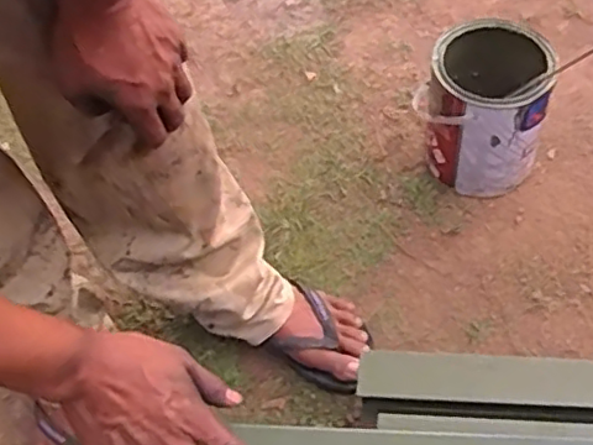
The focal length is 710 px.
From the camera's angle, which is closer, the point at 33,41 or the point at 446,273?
the point at 33,41

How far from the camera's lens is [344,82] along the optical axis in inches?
46.69

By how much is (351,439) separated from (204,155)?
32.6 cm

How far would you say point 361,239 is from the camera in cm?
101.9

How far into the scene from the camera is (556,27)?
1185mm

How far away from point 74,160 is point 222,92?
1.700 ft

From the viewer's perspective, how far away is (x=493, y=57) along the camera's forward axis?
38.60 inches

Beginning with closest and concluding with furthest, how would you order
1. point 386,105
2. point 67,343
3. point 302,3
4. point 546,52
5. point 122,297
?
1. point 67,343
2. point 546,52
3. point 122,297
4. point 386,105
5. point 302,3

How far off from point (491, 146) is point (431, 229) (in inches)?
5.99

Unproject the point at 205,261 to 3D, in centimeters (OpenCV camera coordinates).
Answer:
(-10.5, 4.6, 86.3)

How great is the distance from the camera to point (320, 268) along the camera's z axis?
39.30 inches

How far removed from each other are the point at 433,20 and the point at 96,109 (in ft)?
2.603

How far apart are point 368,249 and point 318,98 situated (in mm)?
298

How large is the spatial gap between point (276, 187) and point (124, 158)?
15.80 inches

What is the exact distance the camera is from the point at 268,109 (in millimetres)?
1181

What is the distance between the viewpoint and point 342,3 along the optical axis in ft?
4.215

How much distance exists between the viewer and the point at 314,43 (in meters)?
1.243

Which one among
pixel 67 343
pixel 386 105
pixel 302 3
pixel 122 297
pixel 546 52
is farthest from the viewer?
pixel 302 3

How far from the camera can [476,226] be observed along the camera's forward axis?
99.8 cm

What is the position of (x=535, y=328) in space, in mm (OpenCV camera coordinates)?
(313, 138, 904)

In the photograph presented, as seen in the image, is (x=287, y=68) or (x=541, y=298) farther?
(x=287, y=68)

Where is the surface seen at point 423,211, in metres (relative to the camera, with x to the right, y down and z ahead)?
(0.186, -0.015, 1.023)

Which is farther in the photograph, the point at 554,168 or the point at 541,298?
the point at 554,168
